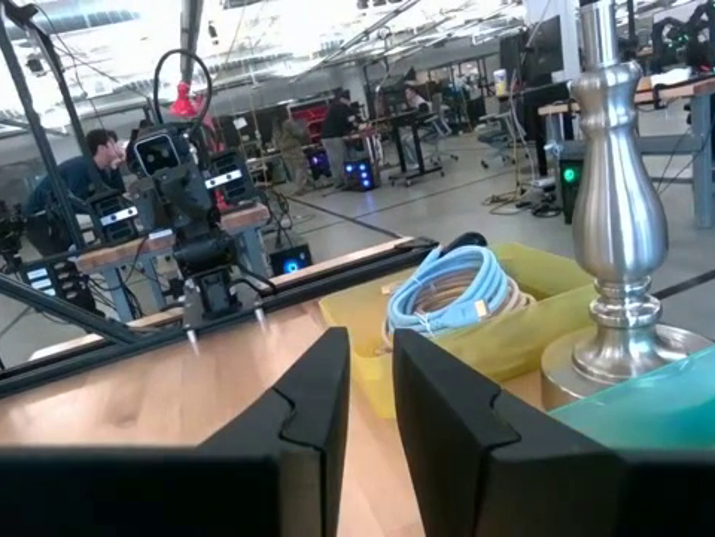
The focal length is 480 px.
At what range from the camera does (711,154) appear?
9.931ft

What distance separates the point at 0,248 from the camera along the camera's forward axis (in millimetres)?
1746

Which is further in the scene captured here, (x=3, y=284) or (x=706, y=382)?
(x=3, y=284)

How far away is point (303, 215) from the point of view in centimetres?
527.6

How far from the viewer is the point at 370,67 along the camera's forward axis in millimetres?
5469

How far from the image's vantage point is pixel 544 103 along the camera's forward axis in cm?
411.1

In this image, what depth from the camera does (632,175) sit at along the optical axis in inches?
12.86

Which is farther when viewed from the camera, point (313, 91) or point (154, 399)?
point (313, 91)

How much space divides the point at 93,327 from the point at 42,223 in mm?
1759

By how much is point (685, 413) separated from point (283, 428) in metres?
0.339

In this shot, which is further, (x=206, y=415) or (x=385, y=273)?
(x=385, y=273)

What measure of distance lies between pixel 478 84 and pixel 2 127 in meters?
4.986

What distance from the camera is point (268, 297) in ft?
2.562

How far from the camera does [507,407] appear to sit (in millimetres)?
70

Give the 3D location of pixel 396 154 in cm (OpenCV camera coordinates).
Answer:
(48.6, -143.9, 614.4)

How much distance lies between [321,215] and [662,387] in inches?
197.68

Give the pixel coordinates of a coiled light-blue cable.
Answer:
[458,291]

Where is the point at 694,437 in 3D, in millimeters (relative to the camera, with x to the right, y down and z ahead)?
(213, 107, 318)
